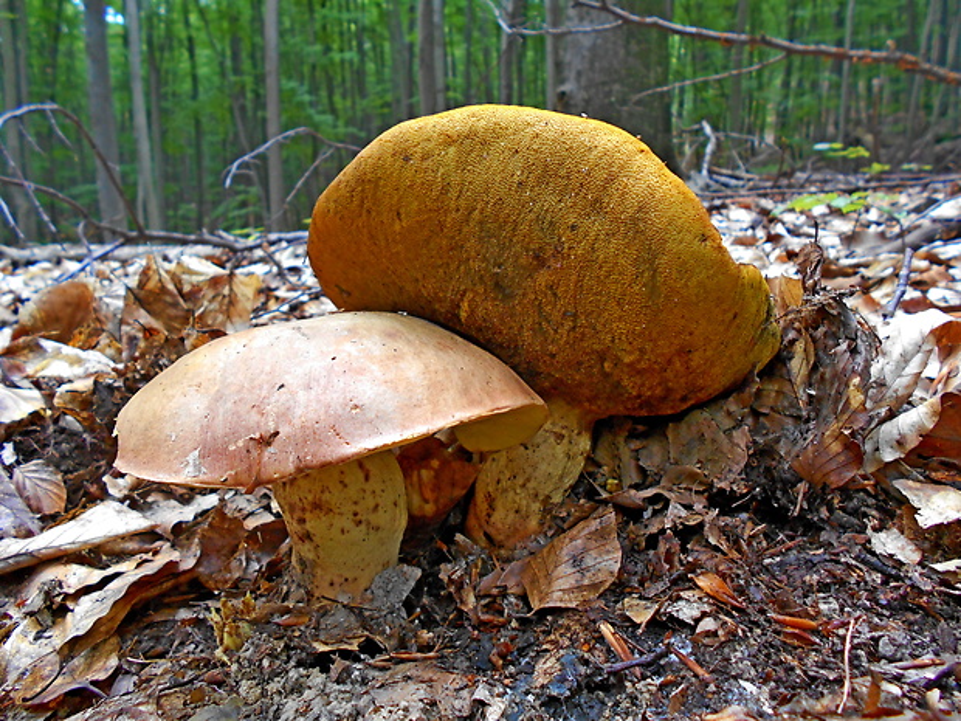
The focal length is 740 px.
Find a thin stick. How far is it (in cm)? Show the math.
Position in the image: (848, 664)
Edge pixels: (842, 712), (856, 616)
Apparent size = sqrt((856 - 842)**2 + (712 - 616)**2) = 97 px
Physical size ~ 2.2 cm
Distance = focal length * physical size / apparent size = 740 * 2.2 / 97 = 16.8 cm
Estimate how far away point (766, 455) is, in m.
0.233
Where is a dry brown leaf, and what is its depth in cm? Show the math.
Position in the image: (575, 565)
Edge pixels: (530, 603), (616, 527)
Apparent size = sqrt((616 - 530)**2 + (603 - 527)**2) = 115 px
Physical size ~ 3.4 cm
Distance = focal length * physical size / apparent size = 740 * 3.4 / 115 = 21.9 cm
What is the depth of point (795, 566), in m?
0.209
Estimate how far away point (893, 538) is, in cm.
20.8
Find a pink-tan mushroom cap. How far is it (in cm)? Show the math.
Position in the image: (316, 402)
Edge pixels: (115, 430), (518, 377)
Apparent size = sqrt((518 - 115)**2 + (430 - 377)**2) = 406 px
Physical size ~ 10.1 cm
Distance = focal length * physical size / apparent size = 740 * 10.1 / 406 = 18.4 cm
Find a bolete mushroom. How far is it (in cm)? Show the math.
Position in the image: (546, 278)
Edge pixels: (355, 162), (732, 385)
Apparent size = sqrt((732 - 355)**2 + (385 - 162)**2) = 438 px
Physical size ~ 12.5 cm
Distance = focal length * physical size / apparent size = 740 * 12.5 / 438 = 21.1 cm
